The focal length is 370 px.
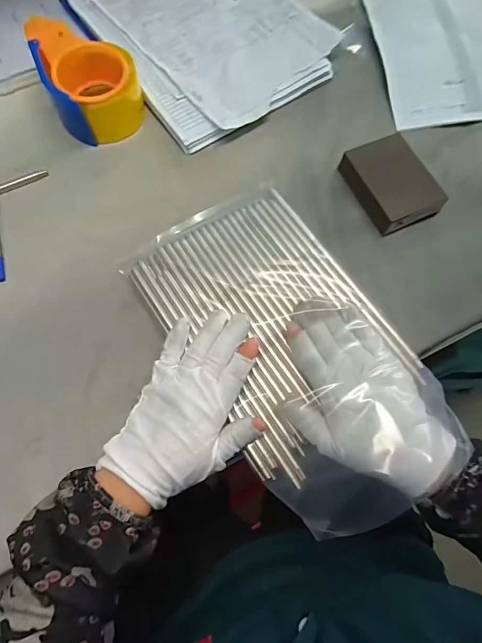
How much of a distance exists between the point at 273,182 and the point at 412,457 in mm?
302

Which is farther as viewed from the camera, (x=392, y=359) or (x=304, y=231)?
(x=304, y=231)

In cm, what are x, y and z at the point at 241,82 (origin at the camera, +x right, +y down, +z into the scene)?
(-0.1, -28.7, 45.8)

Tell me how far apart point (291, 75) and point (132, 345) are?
14.73 inches

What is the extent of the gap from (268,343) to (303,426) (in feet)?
0.259

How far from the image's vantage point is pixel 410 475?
0.829 feet

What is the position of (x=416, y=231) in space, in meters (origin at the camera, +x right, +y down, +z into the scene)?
(0.184, -0.093, 0.396)

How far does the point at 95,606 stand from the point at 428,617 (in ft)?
0.666

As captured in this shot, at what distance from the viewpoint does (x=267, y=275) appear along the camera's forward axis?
14.19 inches

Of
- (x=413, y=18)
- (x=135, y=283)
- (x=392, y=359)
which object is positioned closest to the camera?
(x=392, y=359)

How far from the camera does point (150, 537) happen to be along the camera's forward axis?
0.276 metres

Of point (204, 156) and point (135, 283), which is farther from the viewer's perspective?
point (204, 156)

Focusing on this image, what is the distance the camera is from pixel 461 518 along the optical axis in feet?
0.848

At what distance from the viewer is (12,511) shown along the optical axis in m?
0.279

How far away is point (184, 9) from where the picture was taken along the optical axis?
0.505 meters

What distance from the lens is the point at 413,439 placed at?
10.58 inches

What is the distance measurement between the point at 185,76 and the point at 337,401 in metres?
0.417

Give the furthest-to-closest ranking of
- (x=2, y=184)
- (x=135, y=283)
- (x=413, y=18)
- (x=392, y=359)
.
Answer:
(x=413, y=18) → (x=2, y=184) → (x=135, y=283) → (x=392, y=359)

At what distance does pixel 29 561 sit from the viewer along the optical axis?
0.224 meters

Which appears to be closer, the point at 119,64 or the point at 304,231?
the point at 304,231

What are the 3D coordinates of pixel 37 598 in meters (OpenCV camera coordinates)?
(-0.129, 0.175, 0.217)

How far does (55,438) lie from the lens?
309mm

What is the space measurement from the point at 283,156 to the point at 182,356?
0.860 feet
